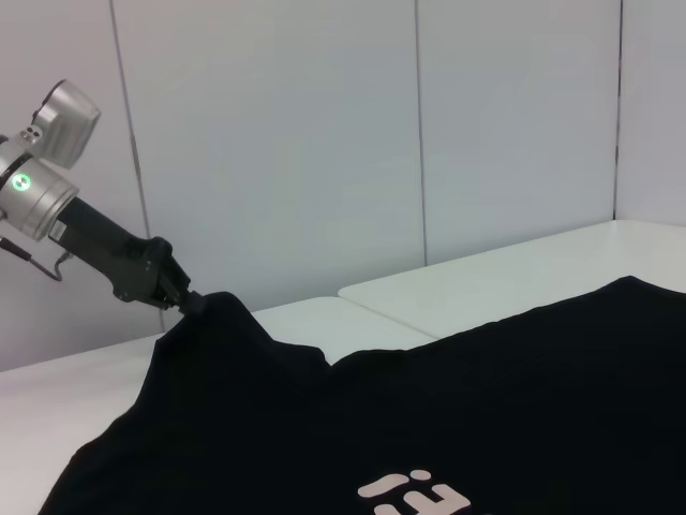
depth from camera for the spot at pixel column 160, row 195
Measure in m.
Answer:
0.809 meters
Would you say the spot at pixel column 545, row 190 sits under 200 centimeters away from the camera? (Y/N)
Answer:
Y
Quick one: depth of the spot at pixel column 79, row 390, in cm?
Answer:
63.1 centimeters
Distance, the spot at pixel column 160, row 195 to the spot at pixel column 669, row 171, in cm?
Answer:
80.3 centimeters
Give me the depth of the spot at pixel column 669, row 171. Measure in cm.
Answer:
107.0 centimeters
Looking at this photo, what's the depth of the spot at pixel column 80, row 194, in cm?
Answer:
76.9 centimeters
